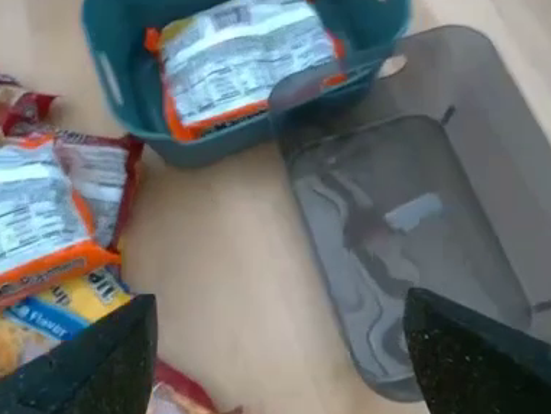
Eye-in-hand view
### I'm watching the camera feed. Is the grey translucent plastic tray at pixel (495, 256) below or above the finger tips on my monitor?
Above

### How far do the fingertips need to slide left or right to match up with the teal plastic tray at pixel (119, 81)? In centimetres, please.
9.6 cm left

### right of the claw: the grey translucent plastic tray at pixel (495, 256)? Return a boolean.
True

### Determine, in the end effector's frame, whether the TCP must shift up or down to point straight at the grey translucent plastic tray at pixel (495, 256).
Down

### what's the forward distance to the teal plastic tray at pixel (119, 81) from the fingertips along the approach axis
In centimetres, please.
Roughly 26.3 cm

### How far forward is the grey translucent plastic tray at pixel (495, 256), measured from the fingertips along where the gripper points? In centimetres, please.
Roughly 19.5 cm

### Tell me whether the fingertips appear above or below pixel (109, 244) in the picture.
Below

